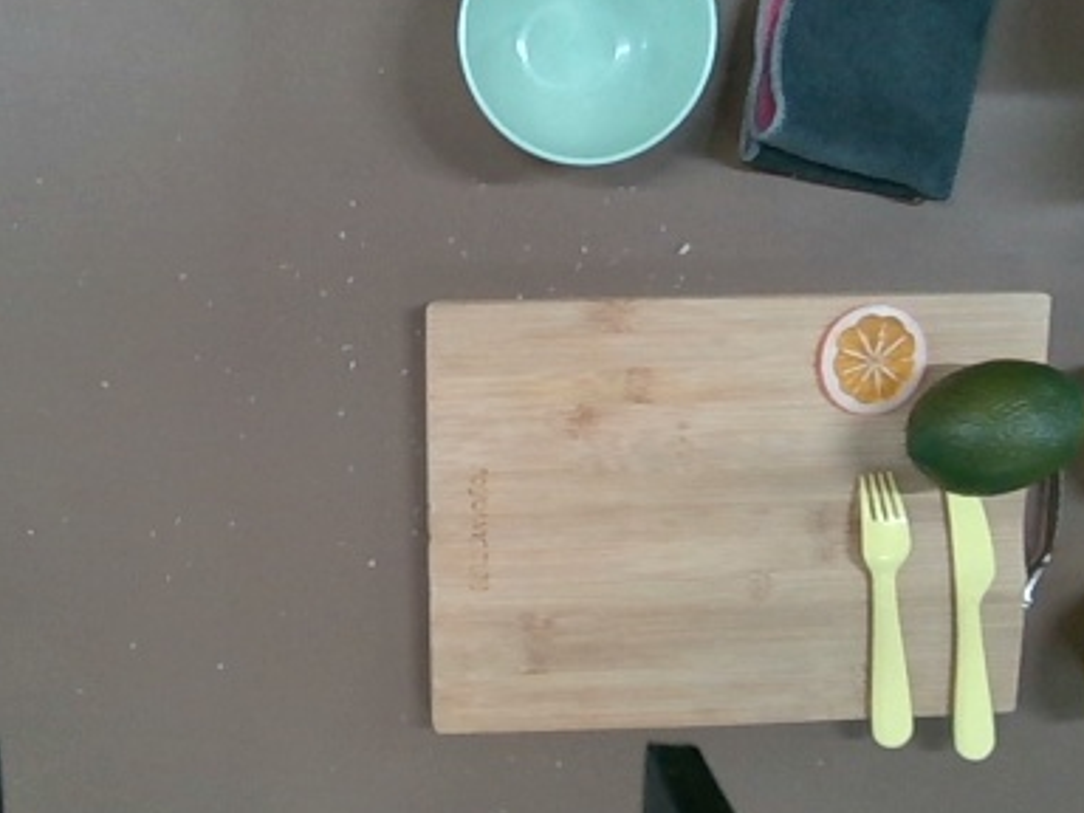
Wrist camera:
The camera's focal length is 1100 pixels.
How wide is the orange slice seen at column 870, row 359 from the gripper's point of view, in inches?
2.2 inches

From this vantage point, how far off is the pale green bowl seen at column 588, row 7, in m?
0.533 metres

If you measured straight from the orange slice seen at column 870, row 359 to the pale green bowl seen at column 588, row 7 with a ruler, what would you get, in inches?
9.2 inches

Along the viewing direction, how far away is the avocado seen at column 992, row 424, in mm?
521 millimetres

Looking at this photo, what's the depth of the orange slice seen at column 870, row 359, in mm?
567 millimetres

